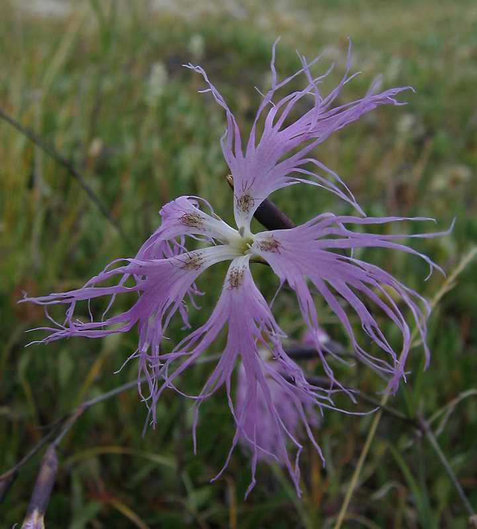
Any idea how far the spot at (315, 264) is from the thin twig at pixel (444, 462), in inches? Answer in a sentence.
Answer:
The vector from the spot at (315, 264) to the thin twig at pixel (444, 462) has a length of 1.6 inches.
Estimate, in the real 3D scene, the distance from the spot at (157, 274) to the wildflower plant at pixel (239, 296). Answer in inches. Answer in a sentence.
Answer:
Taking depth into account, the spot at (157, 274) and the wildflower plant at pixel (239, 296) are 0.4 inches apart.
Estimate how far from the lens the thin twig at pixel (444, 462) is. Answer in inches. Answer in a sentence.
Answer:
Measured from the camera, the thin twig at pixel (444, 462) is 4.4 inches away.
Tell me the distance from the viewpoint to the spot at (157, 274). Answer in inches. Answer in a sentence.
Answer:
The z-distance from the camera to the spot at (157, 274) is 3.8 inches.
